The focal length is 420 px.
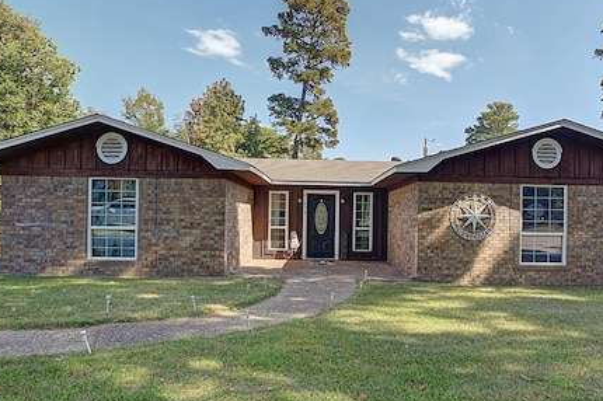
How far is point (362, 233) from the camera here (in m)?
13.3

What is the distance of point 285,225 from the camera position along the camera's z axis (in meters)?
13.5

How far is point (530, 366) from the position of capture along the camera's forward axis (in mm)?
3997

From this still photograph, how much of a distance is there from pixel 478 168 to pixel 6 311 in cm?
900

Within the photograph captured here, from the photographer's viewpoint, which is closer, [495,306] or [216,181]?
[495,306]

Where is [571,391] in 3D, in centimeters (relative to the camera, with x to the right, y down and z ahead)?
(220, 156, 341)

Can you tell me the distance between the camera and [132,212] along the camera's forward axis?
9.77 meters

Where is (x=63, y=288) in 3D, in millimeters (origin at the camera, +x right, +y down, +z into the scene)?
(-4432, 1633, 8117)

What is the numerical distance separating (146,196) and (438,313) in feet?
22.1

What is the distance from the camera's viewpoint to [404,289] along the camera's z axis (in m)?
8.31

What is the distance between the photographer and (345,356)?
13.9ft

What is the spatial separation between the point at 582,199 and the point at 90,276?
11200 mm

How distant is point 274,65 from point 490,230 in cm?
1878

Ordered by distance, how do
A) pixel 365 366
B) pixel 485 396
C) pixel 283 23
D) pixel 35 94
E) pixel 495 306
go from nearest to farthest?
1. pixel 485 396
2. pixel 365 366
3. pixel 495 306
4. pixel 35 94
5. pixel 283 23

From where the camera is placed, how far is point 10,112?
19.4 metres

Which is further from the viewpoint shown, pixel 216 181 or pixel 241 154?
pixel 241 154

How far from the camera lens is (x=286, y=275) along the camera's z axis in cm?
987

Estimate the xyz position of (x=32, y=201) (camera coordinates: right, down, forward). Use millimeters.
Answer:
(-6020, 8, 9733)

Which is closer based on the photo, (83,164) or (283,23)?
(83,164)

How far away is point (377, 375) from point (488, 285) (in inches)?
260

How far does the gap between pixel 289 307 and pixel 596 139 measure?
7.68 meters

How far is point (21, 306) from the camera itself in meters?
6.43

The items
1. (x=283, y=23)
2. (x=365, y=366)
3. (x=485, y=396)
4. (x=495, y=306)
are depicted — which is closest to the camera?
(x=485, y=396)
